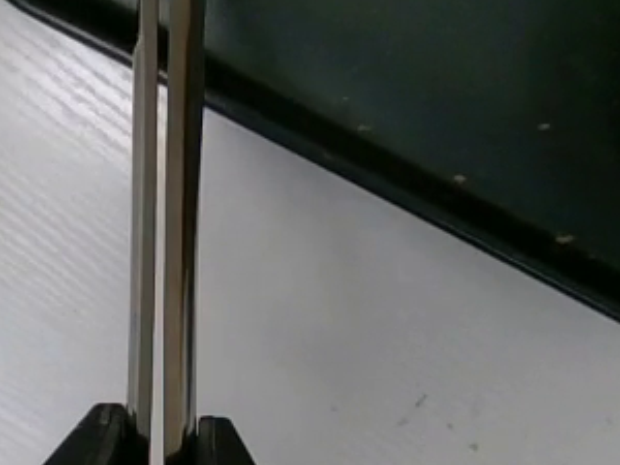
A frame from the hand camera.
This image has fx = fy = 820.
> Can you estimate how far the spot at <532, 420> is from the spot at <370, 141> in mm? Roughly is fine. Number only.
125
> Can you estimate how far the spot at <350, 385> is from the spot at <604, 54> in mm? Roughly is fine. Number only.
145
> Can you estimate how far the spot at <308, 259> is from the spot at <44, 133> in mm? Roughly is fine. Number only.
106
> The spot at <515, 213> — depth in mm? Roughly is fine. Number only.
307
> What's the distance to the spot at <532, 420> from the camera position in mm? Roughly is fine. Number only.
321
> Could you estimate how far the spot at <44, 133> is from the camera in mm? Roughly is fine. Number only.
287
